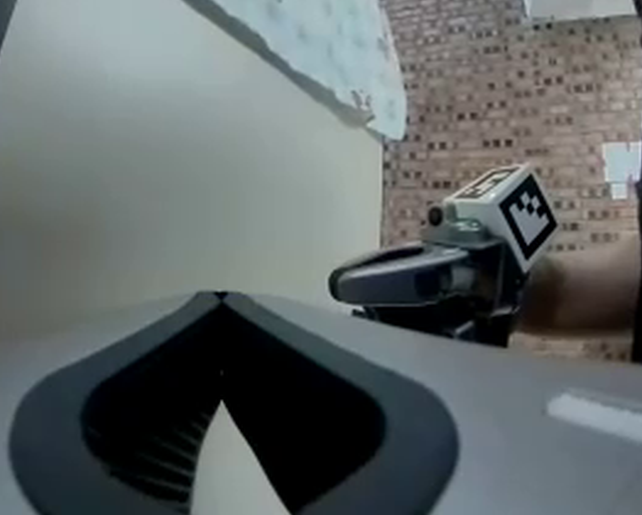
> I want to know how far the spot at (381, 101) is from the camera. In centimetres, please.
It's about 74.8 cm away.
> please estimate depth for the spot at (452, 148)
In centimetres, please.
It's 225.2 cm away.
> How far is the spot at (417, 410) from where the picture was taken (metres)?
It's 0.071 m away.
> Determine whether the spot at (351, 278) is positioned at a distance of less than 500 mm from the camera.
yes
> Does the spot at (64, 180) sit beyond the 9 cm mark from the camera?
yes
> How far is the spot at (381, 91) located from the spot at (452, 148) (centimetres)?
Just about 167.6 cm.
